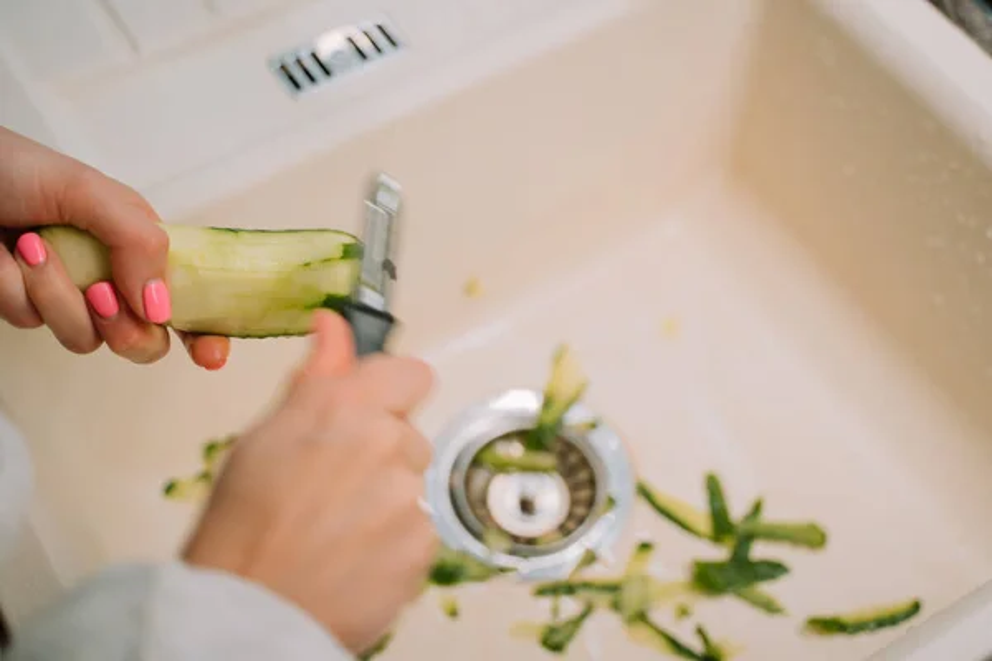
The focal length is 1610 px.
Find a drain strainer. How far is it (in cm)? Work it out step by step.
Location: (526, 494)
Endpoints: (429, 473), (630, 503)
Size in pixels = sqrt((630 - 429)^2 + (503 - 473)^2) = 203 px
Physical size: about 11.5 cm
Distance = focal length * physical size / size in pixels = 1610 * 11.5 / 203 = 91.2 cm
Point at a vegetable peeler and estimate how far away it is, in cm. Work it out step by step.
Location: (376, 270)
Endpoints: (366, 354), (386, 175)
Size in pixels = sqrt((386 - 366)^2 + (354 - 175)^2) = 180 px
Physical size: about 7.6 cm
Distance = focal length * physical size / size in pixels = 1610 * 7.6 / 180 = 68.0 cm
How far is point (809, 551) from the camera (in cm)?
86.9
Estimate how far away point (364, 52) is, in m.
0.847
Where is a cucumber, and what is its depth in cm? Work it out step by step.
Location: (235, 276)
Endpoints: (63, 263), (354, 283)
Size in pixels = sqrt((354 - 63)^2 + (283 - 263)^2) = 292 px
Physical size: about 13.0 cm
Distance = focal length * physical size / size in pixels = 1610 * 13.0 / 292 = 71.7 cm
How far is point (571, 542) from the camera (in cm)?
88.5
